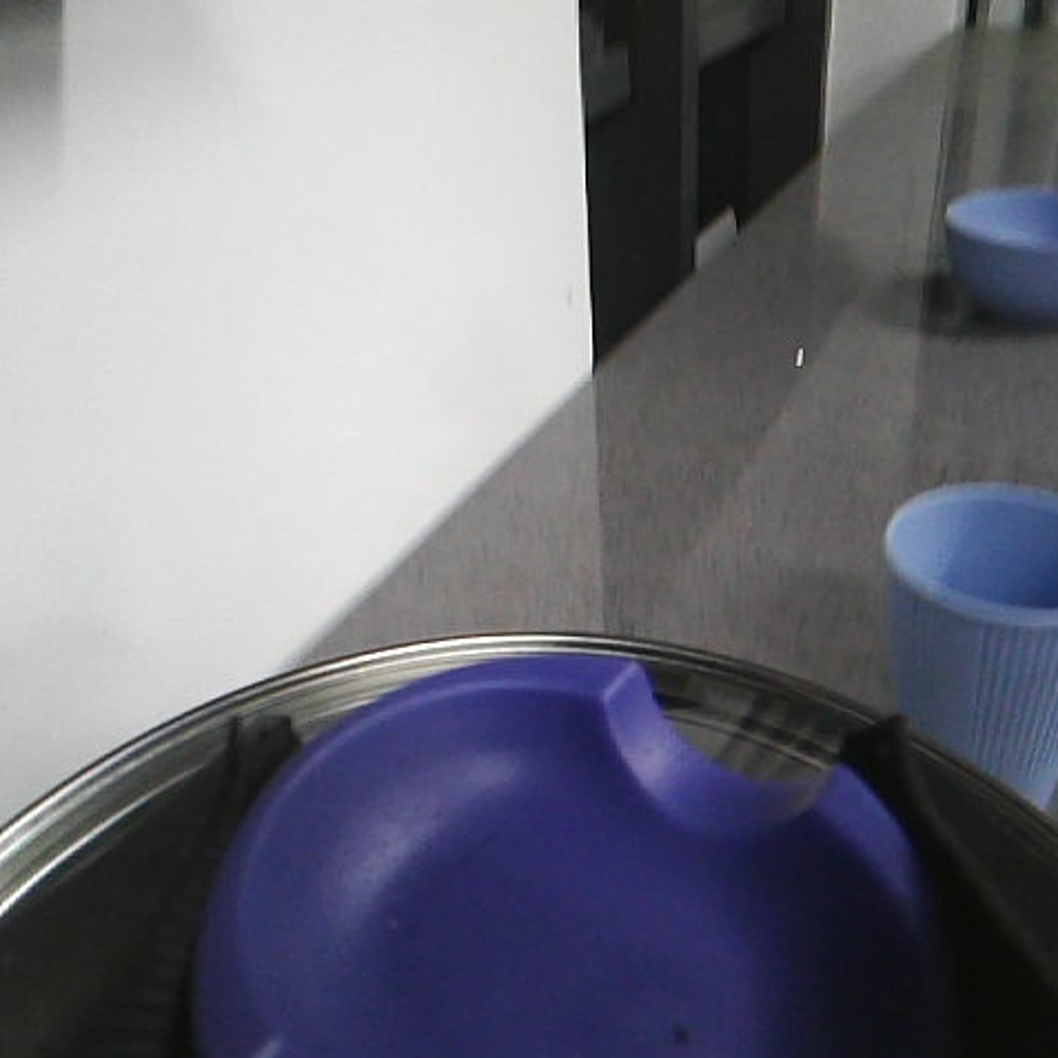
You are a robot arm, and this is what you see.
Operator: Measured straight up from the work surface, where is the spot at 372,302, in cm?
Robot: 13.9cm
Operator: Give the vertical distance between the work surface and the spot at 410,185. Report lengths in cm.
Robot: 18.3cm
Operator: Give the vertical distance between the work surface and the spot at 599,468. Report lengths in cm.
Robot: 0.0cm
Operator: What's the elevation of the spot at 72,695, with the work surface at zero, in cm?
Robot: 6.4cm
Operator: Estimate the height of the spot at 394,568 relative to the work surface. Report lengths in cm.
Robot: 0.0cm
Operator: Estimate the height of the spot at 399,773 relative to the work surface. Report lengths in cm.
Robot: 24.7cm
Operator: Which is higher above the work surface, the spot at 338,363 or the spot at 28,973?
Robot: the spot at 28,973
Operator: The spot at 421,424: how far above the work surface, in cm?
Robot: 6.1cm
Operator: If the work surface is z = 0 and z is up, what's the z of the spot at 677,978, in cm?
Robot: 23.9cm
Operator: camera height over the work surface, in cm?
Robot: 31.6cm
